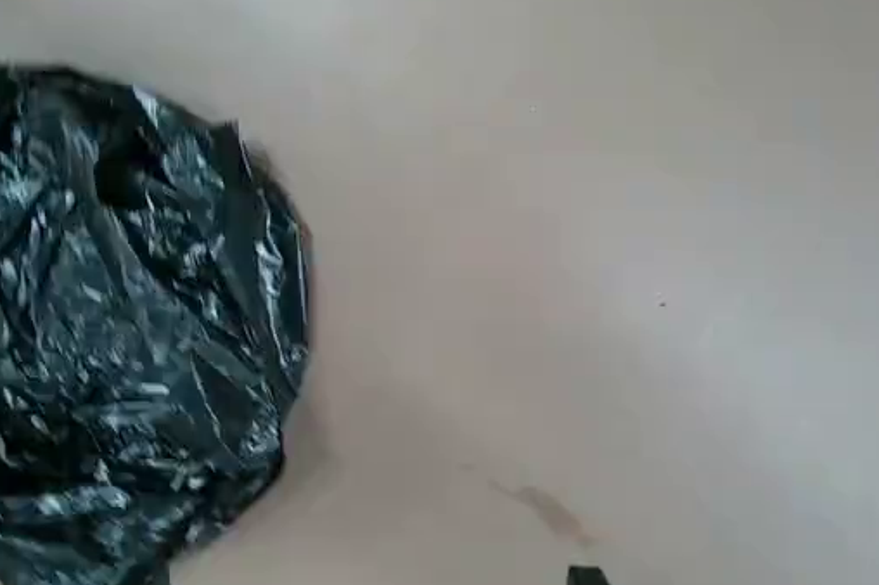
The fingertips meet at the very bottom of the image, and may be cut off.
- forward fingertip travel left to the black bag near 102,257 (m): 0.27
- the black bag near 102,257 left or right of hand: left
